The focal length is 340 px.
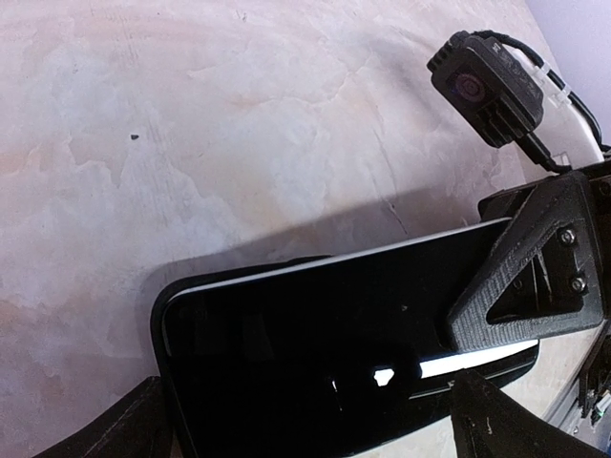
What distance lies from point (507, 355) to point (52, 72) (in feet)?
0.69

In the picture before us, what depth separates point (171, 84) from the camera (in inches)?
4.50

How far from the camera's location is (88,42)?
9.9 centimetres

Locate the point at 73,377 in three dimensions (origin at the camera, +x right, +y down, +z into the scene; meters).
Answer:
(-0.075, 0.047, 0.083)

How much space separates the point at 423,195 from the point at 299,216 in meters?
0.07

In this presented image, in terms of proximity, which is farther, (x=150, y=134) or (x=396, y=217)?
(x=396, y=217)

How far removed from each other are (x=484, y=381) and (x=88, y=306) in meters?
0.12

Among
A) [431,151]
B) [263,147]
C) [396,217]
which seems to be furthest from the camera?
[431,151]

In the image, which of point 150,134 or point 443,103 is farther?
point 443,103

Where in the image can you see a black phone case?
(158, 305)

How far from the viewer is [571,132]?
119mm

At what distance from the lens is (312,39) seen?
0.15 m

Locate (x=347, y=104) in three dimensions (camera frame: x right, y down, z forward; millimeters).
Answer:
(20, -60, 154)

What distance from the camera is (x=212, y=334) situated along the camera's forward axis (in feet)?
0.31

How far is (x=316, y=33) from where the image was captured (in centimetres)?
15.3

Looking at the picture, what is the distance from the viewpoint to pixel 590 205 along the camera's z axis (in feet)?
0.34

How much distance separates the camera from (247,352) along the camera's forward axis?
0.318 feet
